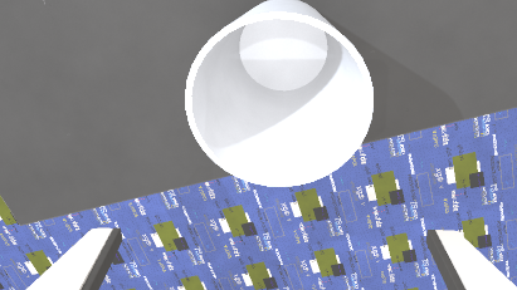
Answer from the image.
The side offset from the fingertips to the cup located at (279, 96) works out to 0.003 m right.
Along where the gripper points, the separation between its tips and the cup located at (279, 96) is 0.197 m.
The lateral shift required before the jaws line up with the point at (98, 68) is 0.115 m left.
